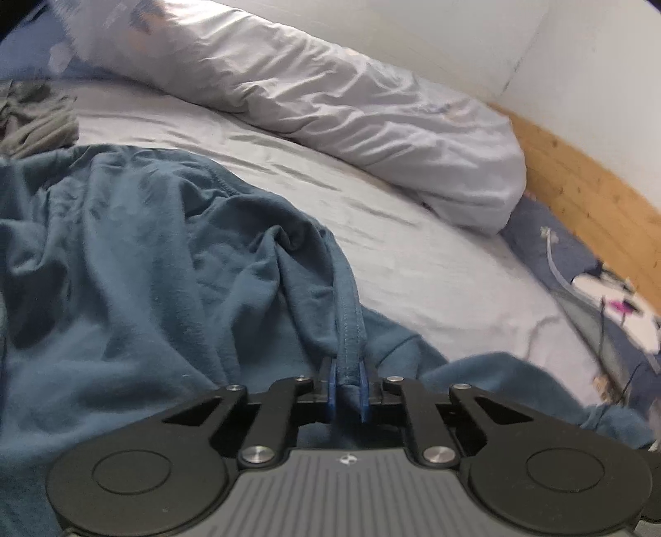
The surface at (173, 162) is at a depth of 23.8 centimeters.
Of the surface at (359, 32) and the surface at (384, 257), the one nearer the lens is the surface at (384, 257).
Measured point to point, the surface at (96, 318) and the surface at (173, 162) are 19.0 centimeters apart.
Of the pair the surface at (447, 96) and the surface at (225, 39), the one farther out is the surface at (447, 96).
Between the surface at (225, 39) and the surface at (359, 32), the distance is 71.8 centimeters.
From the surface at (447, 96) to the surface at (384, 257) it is 74.0 centimeters.
